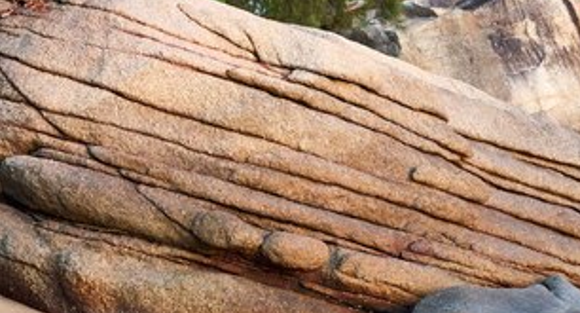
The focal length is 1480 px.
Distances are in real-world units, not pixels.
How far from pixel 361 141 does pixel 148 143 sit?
95.3 inches

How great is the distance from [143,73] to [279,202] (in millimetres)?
2015

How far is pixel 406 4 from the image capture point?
165 ft

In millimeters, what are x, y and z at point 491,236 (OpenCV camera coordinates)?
(2376, 939, 17417)

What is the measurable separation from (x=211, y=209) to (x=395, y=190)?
7.27 feet

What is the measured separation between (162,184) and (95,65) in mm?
1475

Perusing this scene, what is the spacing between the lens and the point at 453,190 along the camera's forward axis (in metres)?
17.2

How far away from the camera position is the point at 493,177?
17852 millimetres

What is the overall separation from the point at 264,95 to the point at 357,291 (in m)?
2.37

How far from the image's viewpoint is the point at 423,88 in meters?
17.6

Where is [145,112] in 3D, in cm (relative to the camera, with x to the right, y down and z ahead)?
(-156, -47, 1606)

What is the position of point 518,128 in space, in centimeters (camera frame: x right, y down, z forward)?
(287, -35, 1855)

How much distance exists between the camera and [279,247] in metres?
15.5

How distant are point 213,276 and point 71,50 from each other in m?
2.88

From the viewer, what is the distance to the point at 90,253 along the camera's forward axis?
15.7 m

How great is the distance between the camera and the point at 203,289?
51.2 ft

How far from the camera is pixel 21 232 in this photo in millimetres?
15931

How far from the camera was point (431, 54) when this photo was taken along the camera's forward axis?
160 feet
